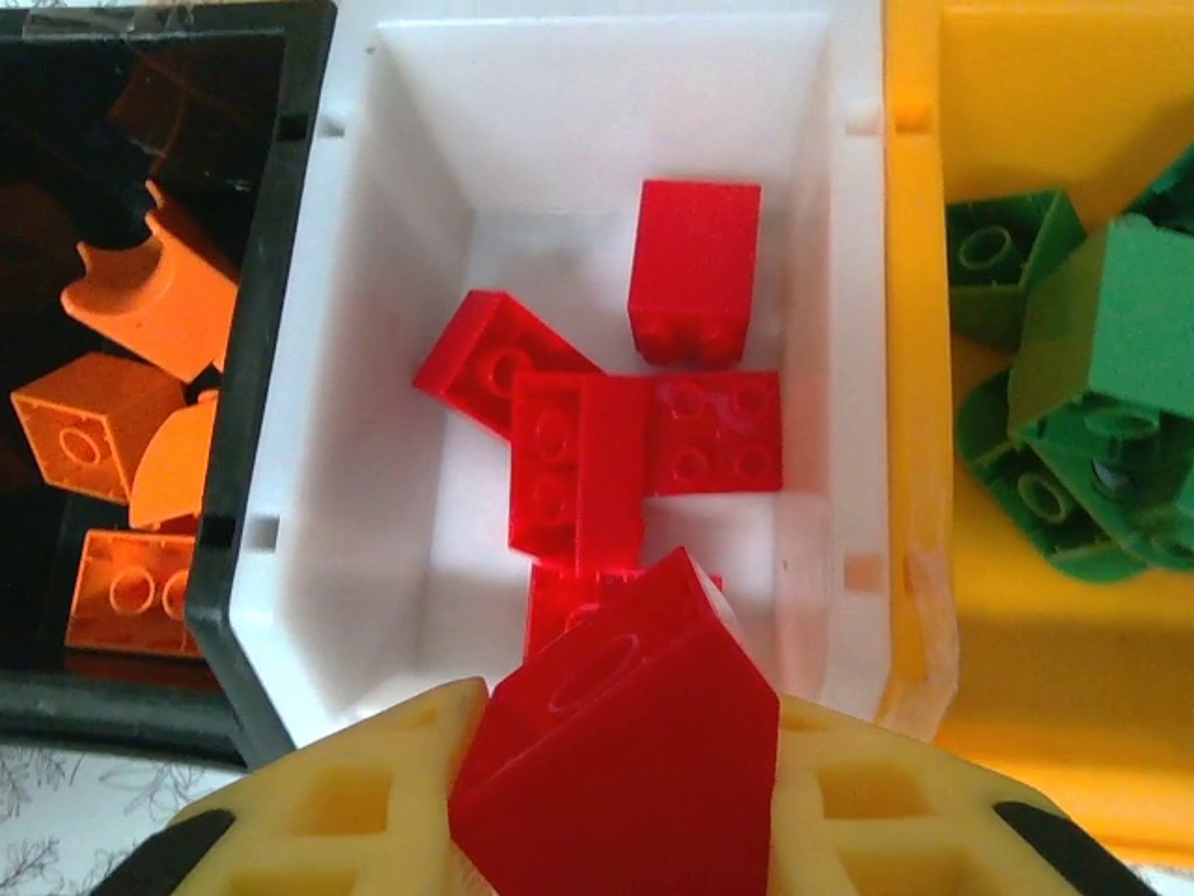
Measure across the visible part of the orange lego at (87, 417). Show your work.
Actual span ~ 4.3 cm
Endpoints: (49, 483), (121, 359)
Apparent span = sqrt((121 - 49)**2 + (483 - 359)**2) = 143 px
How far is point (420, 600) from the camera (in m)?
0.207
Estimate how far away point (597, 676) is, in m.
0.071
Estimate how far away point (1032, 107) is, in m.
0.164
